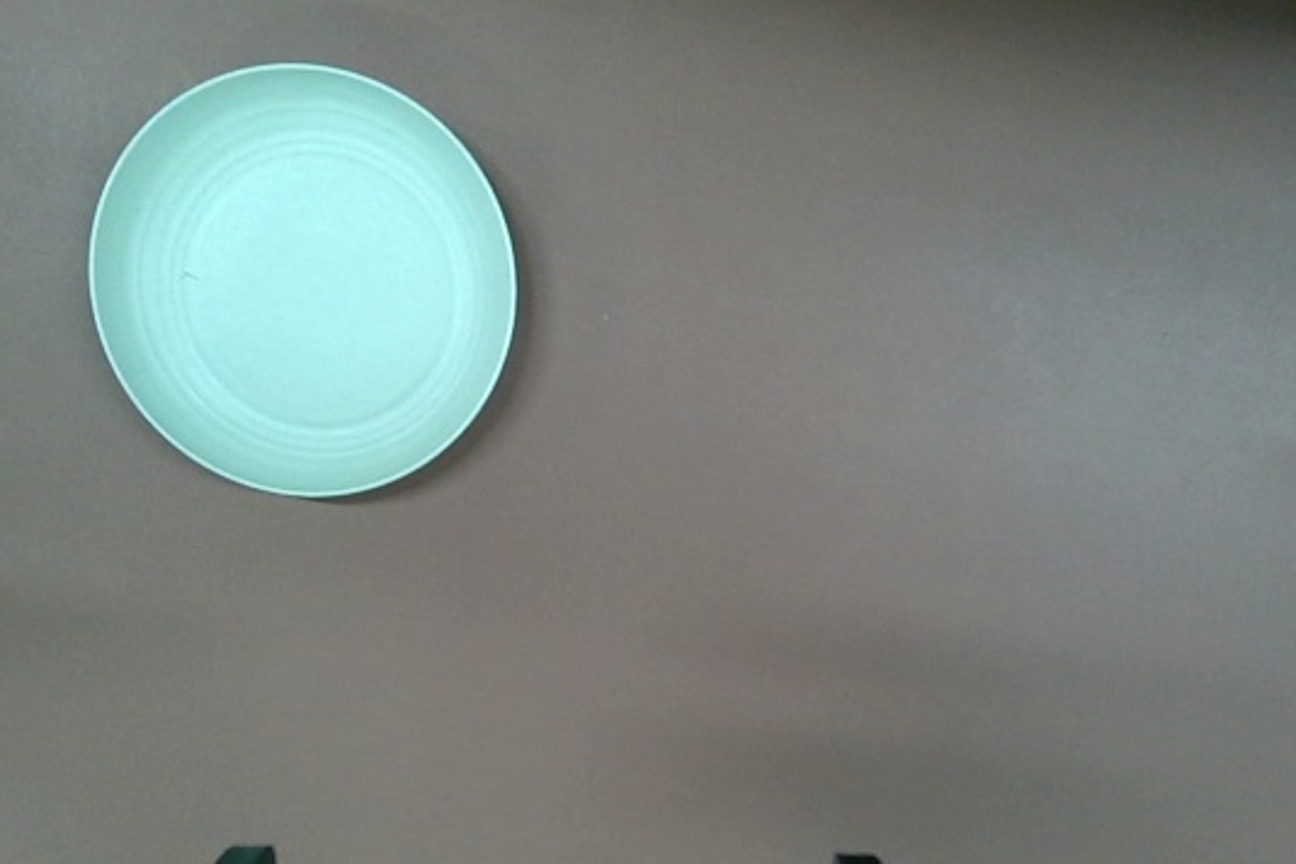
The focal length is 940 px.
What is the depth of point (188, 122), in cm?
49.8
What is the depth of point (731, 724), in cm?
57.9
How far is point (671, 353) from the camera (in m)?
0.544
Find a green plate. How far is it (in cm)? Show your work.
Pixel: (304, 265)
Edges: (303, 66), (303, 493)
Apparent size = 493 − 66 = 427 px
True size ≈ 22.9 cm
Distance = focal length × true size / apparent size = 940 × 22.9 / 427 = 50.4 cm
